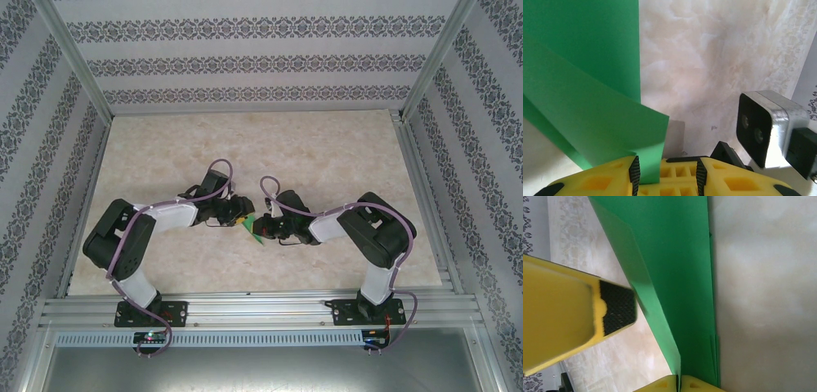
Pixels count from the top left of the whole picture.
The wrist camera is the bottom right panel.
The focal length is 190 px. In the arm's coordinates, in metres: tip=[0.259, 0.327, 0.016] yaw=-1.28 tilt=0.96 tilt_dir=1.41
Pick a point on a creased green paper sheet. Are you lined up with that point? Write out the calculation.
Creased green paper sheet: at (678, 267)
Where the gripper would land if lowered straight down: (690, 381)
Gap right in the image ≈ 0.004 m
Gap up in the image ≈ 0.056 m
Image right, in the arm's axes = (cos(yaw), sin(yaw)) = (cos(-1.28), sin(-1.28)) = (0.287, -0.958)
Image up, in the arm's axes = (-sin(yaw), cos(yaw)) = (0.958, 0.287)
Move = gap right × image right + gap up × image up = 0.004 × (0.287, -0.958) + 0.056 × (0.958, 0.287) = (0.055, 0.012) m
Target = tip + move = (0.259, 0.327) + (0.055, 0.012) = (0.314, 0.339) m
Length of the move = √(0.055² + 0.012²) = 0.056 m
Lined up (within 0.02 m)? 0.056 ≥ 0.02, so no
